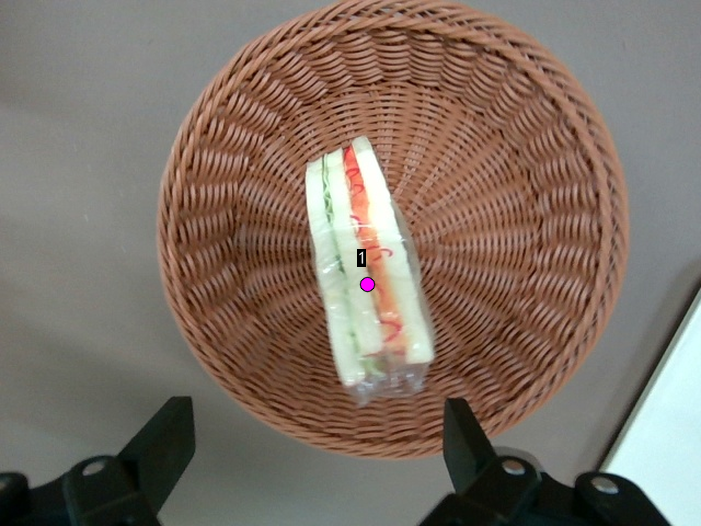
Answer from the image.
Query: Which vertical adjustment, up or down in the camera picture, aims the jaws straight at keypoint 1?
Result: up
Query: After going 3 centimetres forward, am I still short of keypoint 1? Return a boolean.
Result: true
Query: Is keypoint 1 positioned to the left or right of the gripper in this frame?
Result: right
